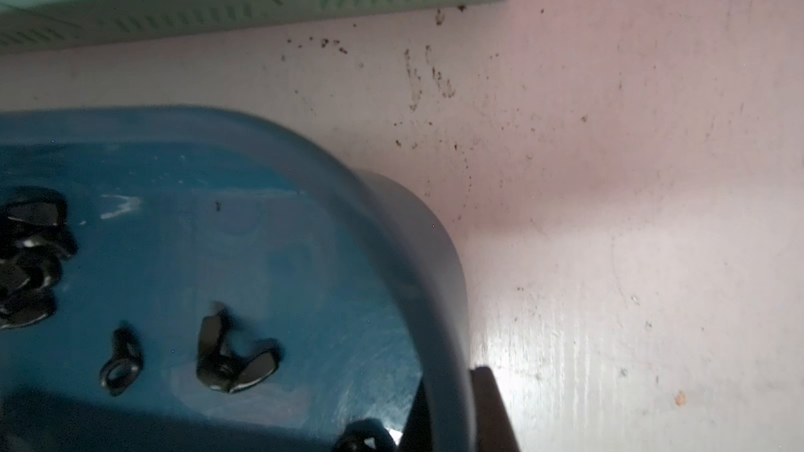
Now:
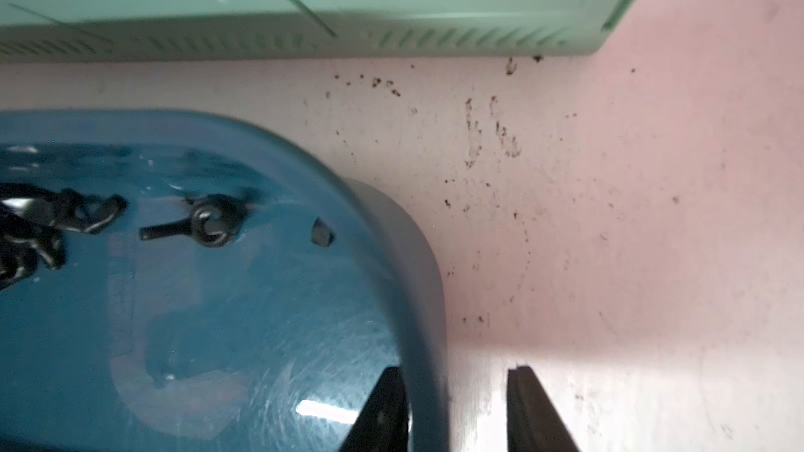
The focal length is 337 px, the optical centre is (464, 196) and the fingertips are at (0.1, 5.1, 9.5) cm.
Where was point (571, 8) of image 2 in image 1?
out of view
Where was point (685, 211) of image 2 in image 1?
[592, 128]
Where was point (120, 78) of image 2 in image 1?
[91, 61]
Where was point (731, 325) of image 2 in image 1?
[633, 216]
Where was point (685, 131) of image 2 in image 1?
[588, 60]
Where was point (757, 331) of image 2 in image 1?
[653, 218]
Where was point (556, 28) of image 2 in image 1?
out of view
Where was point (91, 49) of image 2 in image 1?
[60, 36]
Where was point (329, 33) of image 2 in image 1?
[275, 1]
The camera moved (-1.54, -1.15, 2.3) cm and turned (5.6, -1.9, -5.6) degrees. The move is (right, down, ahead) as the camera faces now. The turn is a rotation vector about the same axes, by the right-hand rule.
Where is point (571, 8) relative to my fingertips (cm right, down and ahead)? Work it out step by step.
In image 1: out of view, so can't triangulate
Depth by eye ≈ 8.4 cm
Right of the camera ≈ 2.7 cm
Down from the camera ≈ -4.4 cm
Offset = (right, down, depth) - fingertips = (2.7, -4.4, 8.4) - (0.1, 5.1, 9.5) = (2.6, -9.5, -1.1) cm
Between the fingers? no
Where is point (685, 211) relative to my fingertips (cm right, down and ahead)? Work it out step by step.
In image 1: (592, 128)
Lens distortion: small
Corrected for the turn = (592, 128) rotated by (-5.6, 1.9, 5.6) degrees = (608, 174)
Shift in x = 608 - 685 = -77 px
Pixels from centre = 608 - 464 = 144 px
Depth = (focal length × move right - pixels from centre × move ahead) / shift = (337 × (-1.54) - 144 × 2.3) / (-77) = (-518.98 - 331.2) / (-77) = -850.18 / (-77) = 11.0 cm
Right of the camera = (x - centre x) × depth / focal length = (685 - 464) × 11.0 / 337 = 7.2 cm
Down from the camera = (y - centre y) × depth / focal length = (211 - 196) × 11.0 / 337 = 0.5 cm
Offset = (right, down, depth) - fingertips = (7.2, 0.5, 11.0) - (0.1, 5.1, 9.5) = (7.1, -4.6, 1.5) cm
Between the fingers? no
